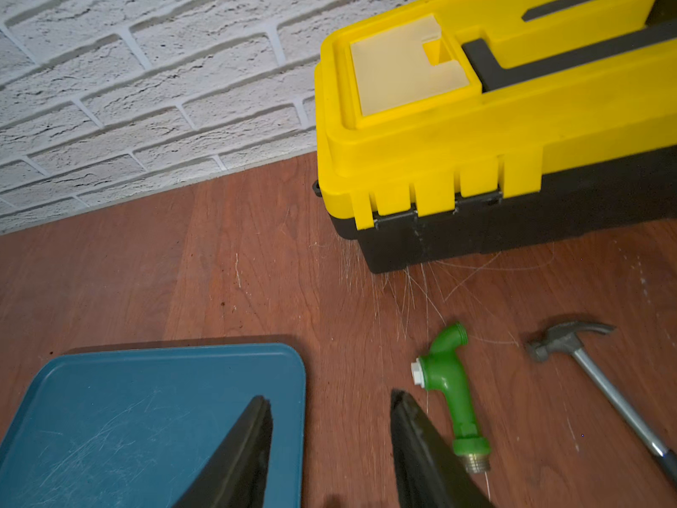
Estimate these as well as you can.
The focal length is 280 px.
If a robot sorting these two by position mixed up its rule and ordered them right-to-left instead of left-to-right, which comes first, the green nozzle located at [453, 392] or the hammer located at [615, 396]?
the hammer
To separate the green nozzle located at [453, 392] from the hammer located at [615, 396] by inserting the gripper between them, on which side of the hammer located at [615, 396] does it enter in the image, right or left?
left
